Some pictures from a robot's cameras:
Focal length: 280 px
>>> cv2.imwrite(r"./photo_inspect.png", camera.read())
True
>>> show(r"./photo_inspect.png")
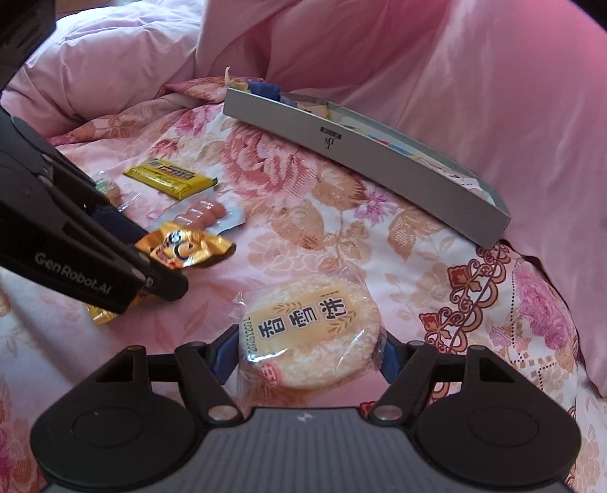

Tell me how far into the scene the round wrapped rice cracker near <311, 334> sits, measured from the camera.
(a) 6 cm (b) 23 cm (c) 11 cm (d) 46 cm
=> c
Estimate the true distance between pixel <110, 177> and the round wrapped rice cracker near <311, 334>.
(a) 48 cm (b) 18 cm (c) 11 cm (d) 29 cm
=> d
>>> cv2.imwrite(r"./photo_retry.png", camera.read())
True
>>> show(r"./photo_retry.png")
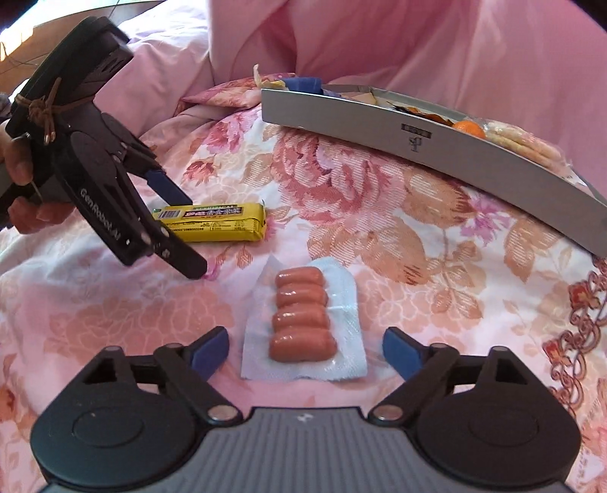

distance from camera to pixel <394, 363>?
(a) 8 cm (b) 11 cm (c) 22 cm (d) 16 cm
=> b
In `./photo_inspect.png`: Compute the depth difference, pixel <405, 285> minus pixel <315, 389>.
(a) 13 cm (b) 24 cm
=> a
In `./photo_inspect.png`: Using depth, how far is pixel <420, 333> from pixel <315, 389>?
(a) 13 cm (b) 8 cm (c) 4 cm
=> a
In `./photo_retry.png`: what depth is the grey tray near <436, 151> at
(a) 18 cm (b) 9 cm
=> a
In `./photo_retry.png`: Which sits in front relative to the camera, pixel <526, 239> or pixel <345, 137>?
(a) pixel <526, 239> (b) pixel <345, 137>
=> a
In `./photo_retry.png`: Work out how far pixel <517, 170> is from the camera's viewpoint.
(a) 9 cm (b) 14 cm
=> b
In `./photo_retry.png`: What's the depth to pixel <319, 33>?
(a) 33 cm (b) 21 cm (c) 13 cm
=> a
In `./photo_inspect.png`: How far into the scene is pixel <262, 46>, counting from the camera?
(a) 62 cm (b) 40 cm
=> b
